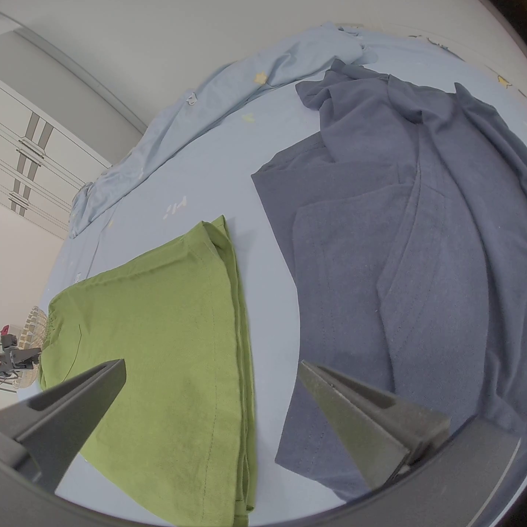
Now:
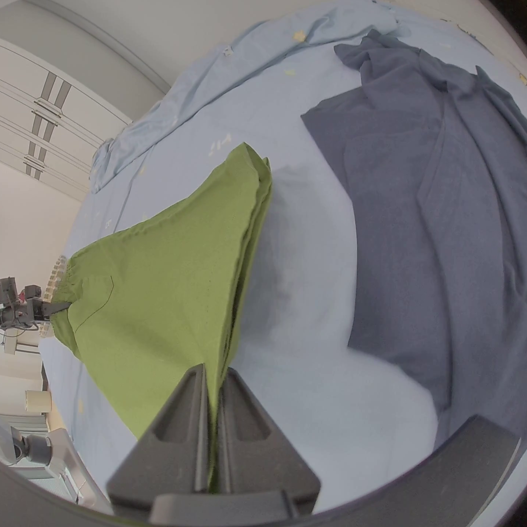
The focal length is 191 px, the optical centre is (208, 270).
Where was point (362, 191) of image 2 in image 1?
[309, 278]
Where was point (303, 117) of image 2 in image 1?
[253, 177]
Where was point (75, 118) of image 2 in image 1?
[57, 160]
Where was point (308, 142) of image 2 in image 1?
[257, 208]
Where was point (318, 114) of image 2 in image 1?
[269, 172]
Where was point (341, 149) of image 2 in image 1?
[290, 218]
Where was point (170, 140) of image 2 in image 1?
[137, 194]
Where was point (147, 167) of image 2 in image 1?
[115, 221]
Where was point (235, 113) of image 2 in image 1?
[193, 169]
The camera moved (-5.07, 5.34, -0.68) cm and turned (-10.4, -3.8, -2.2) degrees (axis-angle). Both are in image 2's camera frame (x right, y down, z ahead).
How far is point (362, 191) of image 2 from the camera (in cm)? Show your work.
Match in image 1: (309, 278)
Lens distortion: too large to triangulate
Depth by eye ≈ 12.9 cm
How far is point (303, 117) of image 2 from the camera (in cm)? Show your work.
Match in image 1: (253, 177)
Lens distortion: too large to triangulate
Depth by eye ≈ 19.3 cm
